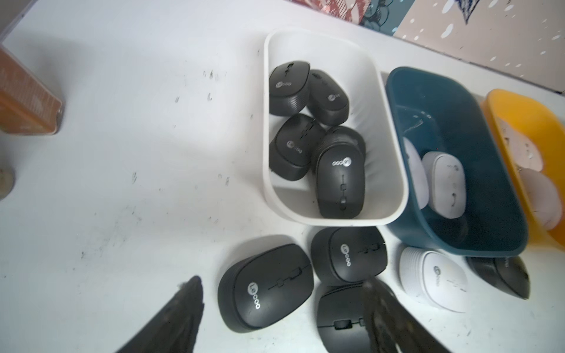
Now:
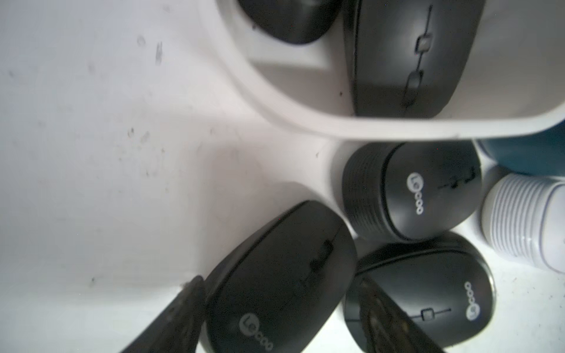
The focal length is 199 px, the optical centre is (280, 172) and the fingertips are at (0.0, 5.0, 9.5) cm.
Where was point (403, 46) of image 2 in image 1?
[335, 187]
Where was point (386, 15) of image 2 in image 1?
[327, 176]
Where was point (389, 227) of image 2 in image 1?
[334, 274]
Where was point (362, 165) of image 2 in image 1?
[320, 239]
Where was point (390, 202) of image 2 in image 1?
[334, 259]
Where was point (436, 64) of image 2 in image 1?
[350, 194]
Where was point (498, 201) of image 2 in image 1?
[401, 263]
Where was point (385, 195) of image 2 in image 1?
[331, 255]
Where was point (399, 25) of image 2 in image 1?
[332, 179]
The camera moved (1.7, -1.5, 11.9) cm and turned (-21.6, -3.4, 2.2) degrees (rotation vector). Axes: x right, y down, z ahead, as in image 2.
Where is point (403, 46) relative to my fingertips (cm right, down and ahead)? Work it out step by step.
Match in image 1: (335, 187)
Lens distortion: small, but non-square pixels can throw off triangulation
Depth by eye ≈ 9.0 cm
Right of the camera ≈ 5.6 cm
Down from the camera ≈ -5.4 cm
From the fingertips = (right, down, depth) − fingertips = (5.6, -5.4, 9.0) − (0.0, 5.0, 9.5) = (5.6, -10.4, -0.5) cm
Would the fingertips close on that exact spot? no
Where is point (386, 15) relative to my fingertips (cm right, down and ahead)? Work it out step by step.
Match in image 1: (327, 176)
Lens distortion: small, but non-square pixels can throw off triangulation
Depth by eye ≈ 8.5 cm
Right of the camera ≈ 4.6 cm
Down from the camera ≈ -6.3 cm
From the fingertips = (right, down, depth) − fingertips = (4.6, -6.3, 8.5) − (0.0, 5.0, 9.5) = (4.6, -11.3, -1.0) cm
Would the fingertips close on that exact spot? no
